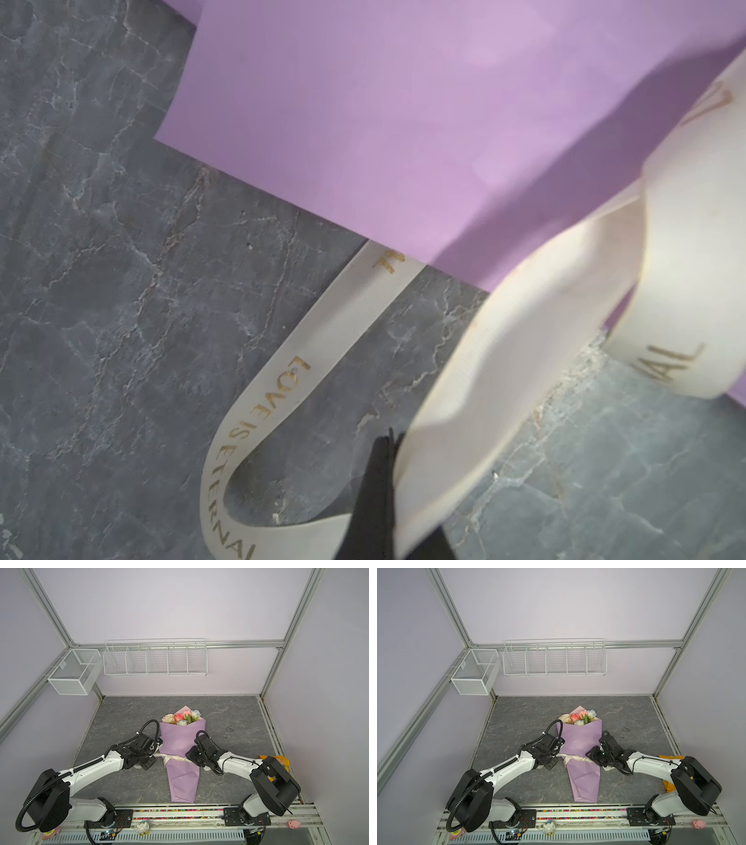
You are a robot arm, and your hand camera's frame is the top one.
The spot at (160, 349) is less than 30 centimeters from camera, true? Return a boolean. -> True
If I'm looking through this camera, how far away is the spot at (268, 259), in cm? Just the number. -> 15.4
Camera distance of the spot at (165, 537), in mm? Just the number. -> 182
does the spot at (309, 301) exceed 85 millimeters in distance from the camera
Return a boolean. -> True
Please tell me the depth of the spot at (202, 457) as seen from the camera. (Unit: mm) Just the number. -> 172
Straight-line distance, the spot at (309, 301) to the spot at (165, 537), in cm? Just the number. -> 15.3
